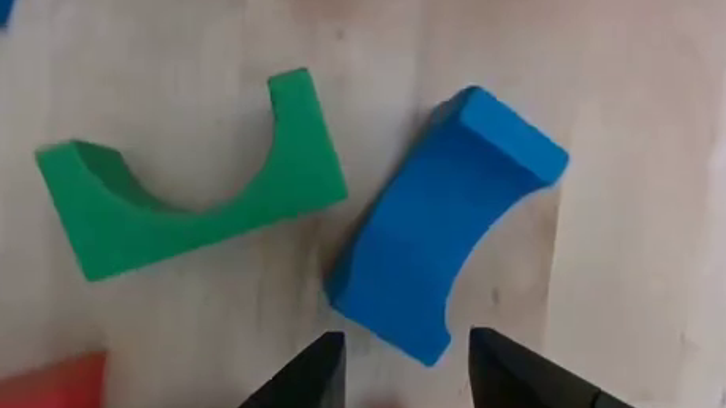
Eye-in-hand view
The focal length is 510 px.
Q: In normalised coordinates running from -1 at the right edge to +1 at the left edge, is the green block at (128, 230)'s horizontal coordinate positive or negative?
A: positive
Q: To approach the green block at (128, 230) from its side facing away from the gripper, should you come in from the right or left, in the camera's view?
A: left
Q: Of the left or right border of the picture, which does the blue block at (483, 158) sit nearer to?
A: right
